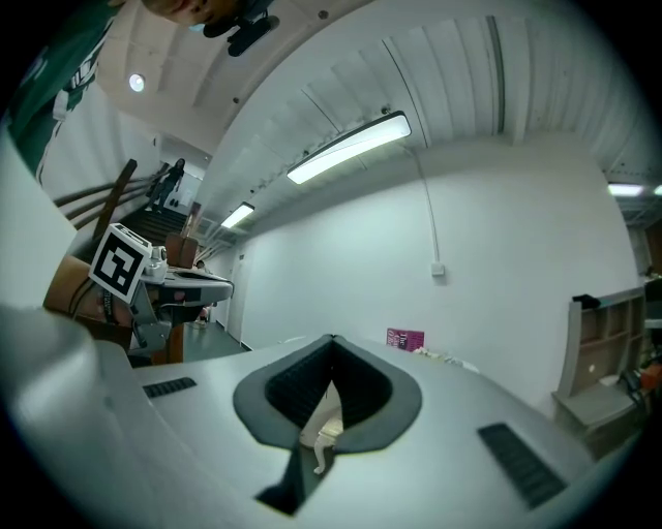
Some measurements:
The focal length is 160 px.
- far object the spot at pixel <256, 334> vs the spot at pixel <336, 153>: The spot at pixel <256, 334>
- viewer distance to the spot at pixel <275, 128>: 45.6 inches
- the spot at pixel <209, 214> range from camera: 111.1 inches
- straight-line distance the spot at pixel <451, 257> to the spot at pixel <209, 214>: 162.1 inches
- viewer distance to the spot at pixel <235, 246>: 143.5 inches
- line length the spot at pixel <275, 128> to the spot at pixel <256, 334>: 106.0 inches
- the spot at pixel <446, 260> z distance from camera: 37.7 inches
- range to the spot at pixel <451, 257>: 37.0 inches
